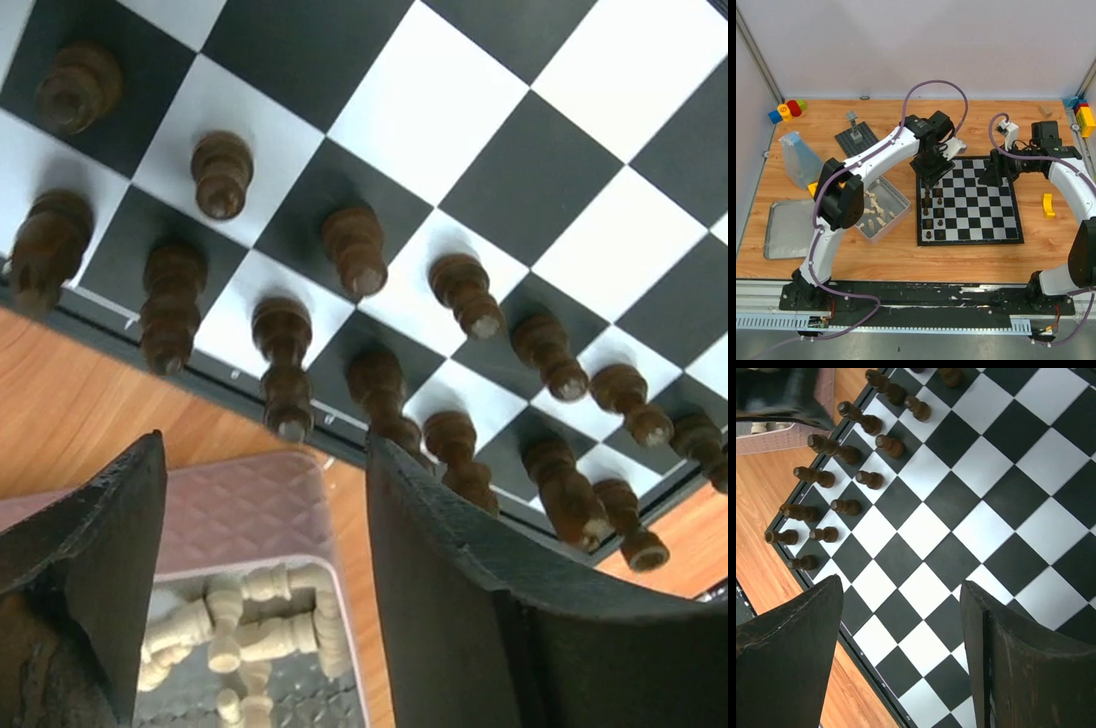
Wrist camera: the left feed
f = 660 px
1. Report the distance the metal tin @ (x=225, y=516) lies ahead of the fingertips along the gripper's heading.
2.3 centimeters.
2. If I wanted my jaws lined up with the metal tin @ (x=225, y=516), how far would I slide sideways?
Maybe 1.5 centimeters left.
